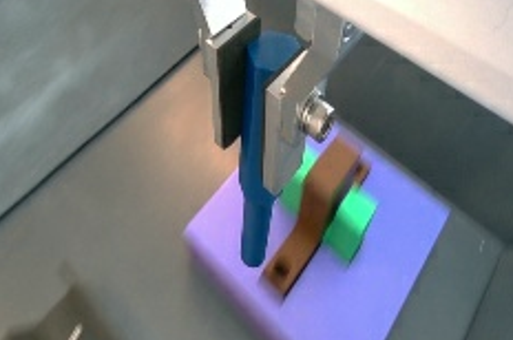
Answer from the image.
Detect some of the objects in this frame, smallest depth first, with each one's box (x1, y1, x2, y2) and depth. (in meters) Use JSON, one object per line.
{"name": "brown bracket", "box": [263, 137, 369, 296], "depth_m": 0.348}
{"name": "green block", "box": [281, 148, 376, 263], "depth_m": 0.365}

